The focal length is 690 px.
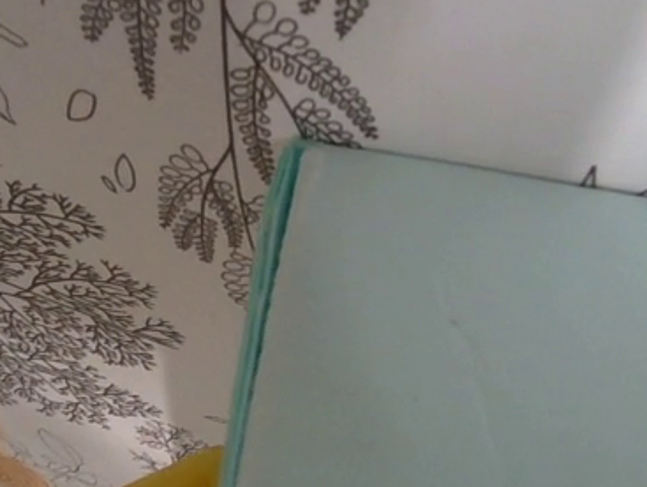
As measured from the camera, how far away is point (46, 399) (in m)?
0.142

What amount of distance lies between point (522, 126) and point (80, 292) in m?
0.071

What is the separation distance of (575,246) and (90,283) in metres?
0.069

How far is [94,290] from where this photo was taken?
0.338ft

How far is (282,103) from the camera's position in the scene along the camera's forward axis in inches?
2.66

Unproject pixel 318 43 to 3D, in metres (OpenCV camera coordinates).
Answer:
(-0.001, -0.018, 0.061)

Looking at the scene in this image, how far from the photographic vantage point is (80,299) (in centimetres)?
10.6

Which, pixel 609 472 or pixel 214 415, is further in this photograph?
pixel 214 415

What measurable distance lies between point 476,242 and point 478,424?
0.058 ft

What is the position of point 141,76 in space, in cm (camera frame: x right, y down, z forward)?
(-1.8, -1.7, 6.8)

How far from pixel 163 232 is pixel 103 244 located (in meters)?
0.011

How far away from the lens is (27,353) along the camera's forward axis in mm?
127

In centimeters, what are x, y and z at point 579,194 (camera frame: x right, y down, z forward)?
(2.5, -0.5, 6.9)

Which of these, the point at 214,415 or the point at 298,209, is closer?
the point at 298,209

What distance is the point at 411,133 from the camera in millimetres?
68

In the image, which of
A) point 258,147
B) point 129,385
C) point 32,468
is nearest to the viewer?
point 258,147

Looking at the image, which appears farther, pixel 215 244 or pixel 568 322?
pixel 215 244

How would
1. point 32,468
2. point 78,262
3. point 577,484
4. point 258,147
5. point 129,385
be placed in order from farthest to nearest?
point 32,468 > point 129,385 > point 78,262 > point 258,147 > point 577,484

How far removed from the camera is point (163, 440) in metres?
0.146

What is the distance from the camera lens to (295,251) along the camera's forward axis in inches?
2.38

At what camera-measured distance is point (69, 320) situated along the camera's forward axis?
112 mm

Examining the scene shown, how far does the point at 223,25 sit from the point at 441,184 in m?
0.026

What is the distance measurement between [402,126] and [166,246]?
3.8 centimetres
